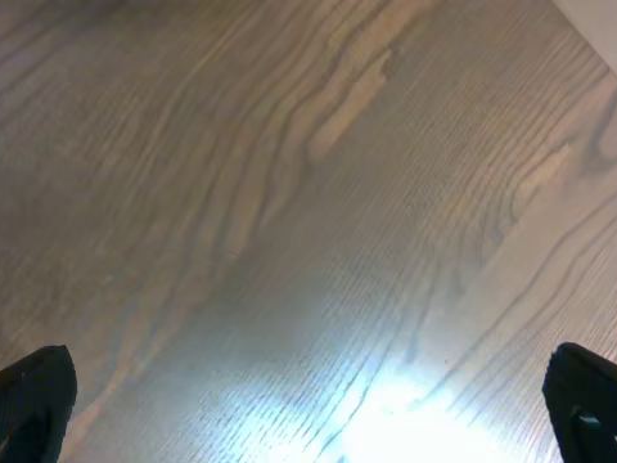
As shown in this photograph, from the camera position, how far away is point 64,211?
1.044 ft

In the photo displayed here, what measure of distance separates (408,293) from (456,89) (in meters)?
0.191

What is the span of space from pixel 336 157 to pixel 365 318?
0.142 m

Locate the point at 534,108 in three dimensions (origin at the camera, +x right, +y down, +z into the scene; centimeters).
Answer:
(21.6, -11.8, 39.2)

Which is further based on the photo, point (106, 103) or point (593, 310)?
point (593, 310)

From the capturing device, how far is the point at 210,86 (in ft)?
1.100

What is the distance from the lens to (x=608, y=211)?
16.15 inches

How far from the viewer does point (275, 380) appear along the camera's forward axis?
35.1 cm

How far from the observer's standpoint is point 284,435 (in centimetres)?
35.4

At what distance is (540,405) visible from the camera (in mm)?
401

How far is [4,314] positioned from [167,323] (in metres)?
0.117

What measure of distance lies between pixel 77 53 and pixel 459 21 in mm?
323

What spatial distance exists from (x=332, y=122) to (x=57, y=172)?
219 millimetres

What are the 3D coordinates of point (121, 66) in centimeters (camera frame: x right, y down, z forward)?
(-14.4, -12.8, 32.3)

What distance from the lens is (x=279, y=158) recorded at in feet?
1.139

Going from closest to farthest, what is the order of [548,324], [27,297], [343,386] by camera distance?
[27,297]
[343,386]
[548,324]

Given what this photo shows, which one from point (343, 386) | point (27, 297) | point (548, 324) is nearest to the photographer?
point (27, 297)

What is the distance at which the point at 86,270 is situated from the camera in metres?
0.322

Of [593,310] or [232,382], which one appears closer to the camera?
[232,382]

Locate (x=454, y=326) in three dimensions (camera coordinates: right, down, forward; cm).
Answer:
(13.5, 8.7, 38.1)

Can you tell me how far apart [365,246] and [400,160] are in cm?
8.2

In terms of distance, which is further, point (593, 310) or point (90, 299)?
point (593, 310)

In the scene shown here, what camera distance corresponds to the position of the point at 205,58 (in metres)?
0.334
